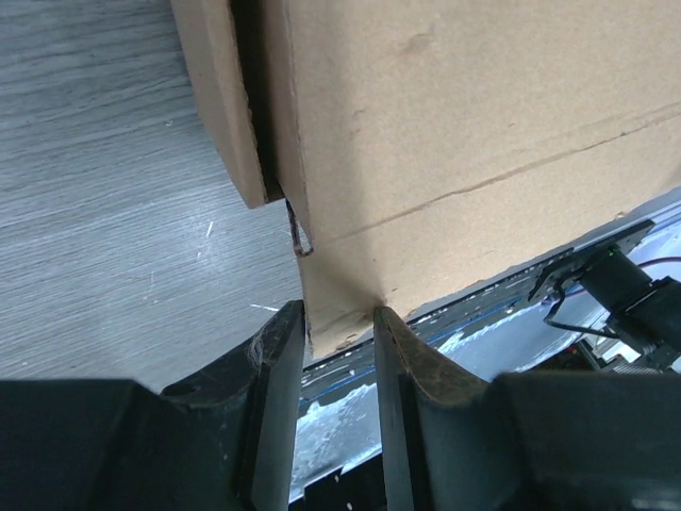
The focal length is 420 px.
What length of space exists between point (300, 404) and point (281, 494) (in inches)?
13.54

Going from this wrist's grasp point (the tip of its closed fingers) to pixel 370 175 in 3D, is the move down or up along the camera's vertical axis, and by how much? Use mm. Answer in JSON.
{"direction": "up", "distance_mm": 37}

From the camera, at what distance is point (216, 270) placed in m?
0.216

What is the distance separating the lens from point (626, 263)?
1.656 feet

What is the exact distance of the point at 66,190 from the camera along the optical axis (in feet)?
0.481

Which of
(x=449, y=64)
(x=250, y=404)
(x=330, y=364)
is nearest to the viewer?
(x=250, y=404)

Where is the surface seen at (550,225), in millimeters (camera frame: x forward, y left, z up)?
(163, -82, 13)

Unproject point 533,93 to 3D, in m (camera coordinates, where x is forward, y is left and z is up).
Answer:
(0.108, -0.050, 0.043)

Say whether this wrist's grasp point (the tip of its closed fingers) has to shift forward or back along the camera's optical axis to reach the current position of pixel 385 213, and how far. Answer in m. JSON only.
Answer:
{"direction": "back", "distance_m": 0.036}

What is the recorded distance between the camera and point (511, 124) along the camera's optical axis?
11.2 centimetres

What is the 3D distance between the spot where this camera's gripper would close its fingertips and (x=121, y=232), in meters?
0.095

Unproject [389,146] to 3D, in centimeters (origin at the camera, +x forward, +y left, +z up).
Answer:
(9.9, -1.2, 2.6)

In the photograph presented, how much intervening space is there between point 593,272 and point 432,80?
1.702 feet

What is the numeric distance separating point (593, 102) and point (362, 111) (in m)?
0.079

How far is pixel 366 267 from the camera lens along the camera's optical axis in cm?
12.6

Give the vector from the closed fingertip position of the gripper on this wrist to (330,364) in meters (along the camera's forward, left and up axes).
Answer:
(0.236, 0.008, -0.082)

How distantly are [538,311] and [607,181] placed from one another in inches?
19.62

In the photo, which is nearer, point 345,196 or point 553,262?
point 345,196

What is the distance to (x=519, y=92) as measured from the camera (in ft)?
0.347

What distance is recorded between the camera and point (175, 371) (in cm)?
26.9

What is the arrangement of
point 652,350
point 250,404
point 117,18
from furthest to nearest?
point 652,350 → point 117,18 → point 250,404

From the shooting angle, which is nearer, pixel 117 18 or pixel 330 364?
pixel 117 18

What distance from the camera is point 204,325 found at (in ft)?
0.810

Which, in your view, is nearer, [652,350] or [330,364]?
[330,364]

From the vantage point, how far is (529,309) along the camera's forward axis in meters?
0.573

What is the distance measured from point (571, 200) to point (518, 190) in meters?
0.037

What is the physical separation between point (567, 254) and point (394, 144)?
0.467m
